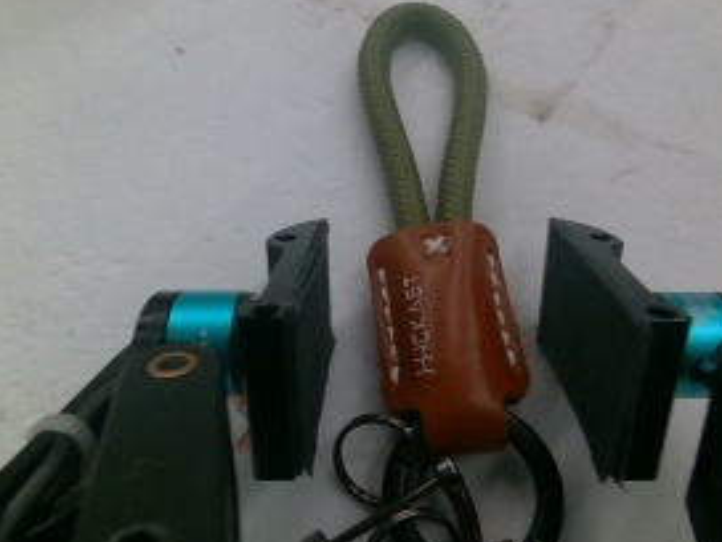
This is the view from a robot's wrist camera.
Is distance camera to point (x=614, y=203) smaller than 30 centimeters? Yes.
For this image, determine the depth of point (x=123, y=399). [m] 0.063
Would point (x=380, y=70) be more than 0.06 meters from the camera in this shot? Yes.
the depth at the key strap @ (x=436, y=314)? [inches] 3.8
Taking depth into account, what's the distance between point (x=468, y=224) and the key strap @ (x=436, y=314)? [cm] 2.0
